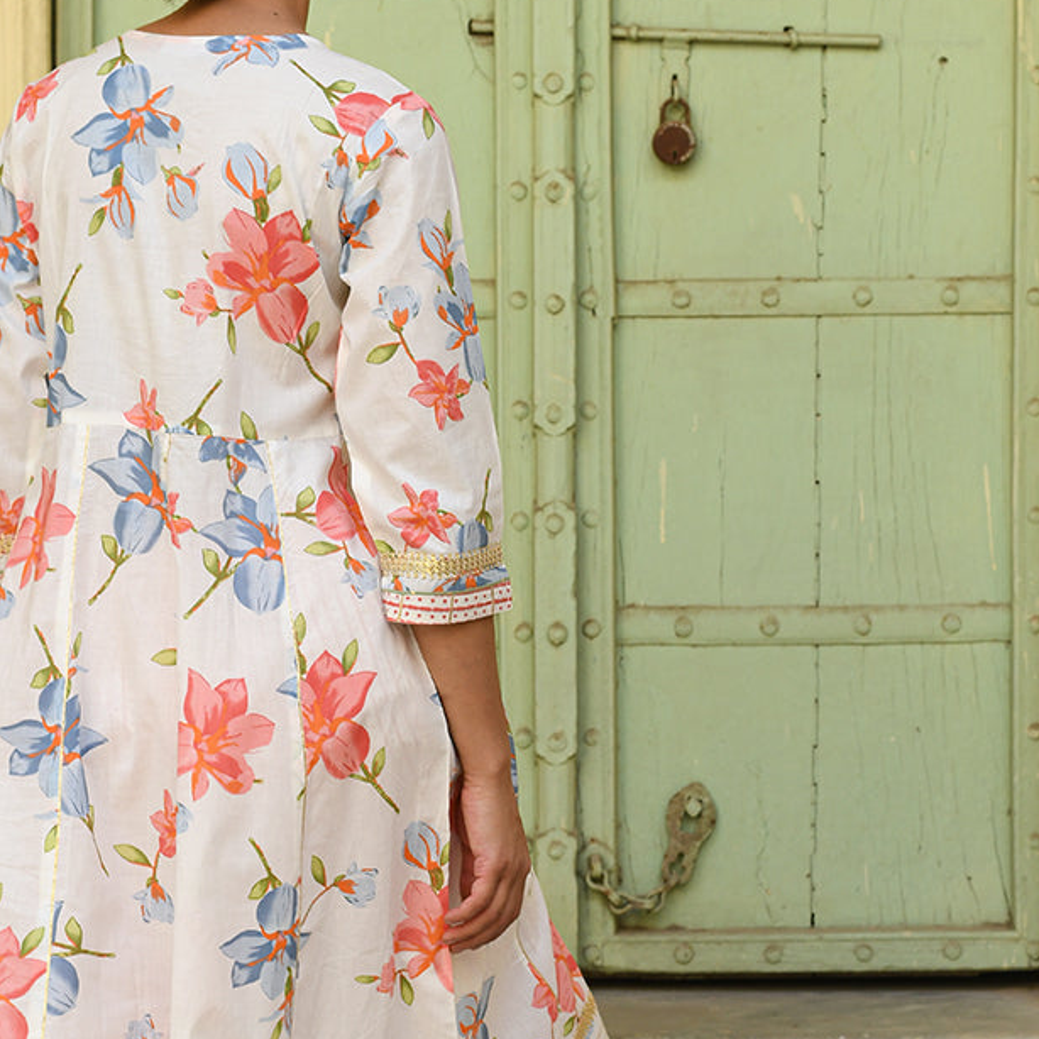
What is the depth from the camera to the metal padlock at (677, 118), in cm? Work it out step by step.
Edge pixels: (678, 80), (655, 158)
Actual span across the view ≈ 10.8 cm
Apparent span = sqrt((678 - 655)^2 + (158 - 80)^2) = 81 px
Focal length ≈ 2600 px
Distance from the camera = focal length * actual span / apparent span = 2600 * 10.8 / 81 = 346.7 cm
